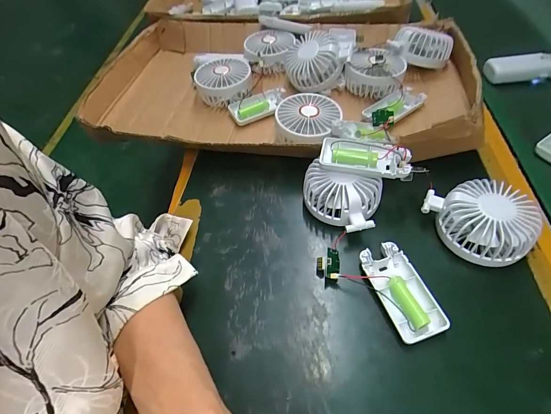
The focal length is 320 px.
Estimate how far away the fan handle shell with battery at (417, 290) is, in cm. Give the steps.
Edge pixels: (381, 243), (434, 336)
Actual span ≈ 10.2 cm
Span in pixels = sqrt((434 - 381)^2 + (336 - 243)^2) = 107 px
Distance from the camera = focal length * actual span / span in pixels = 320 * 10.2 / 107 = 30.5 cm
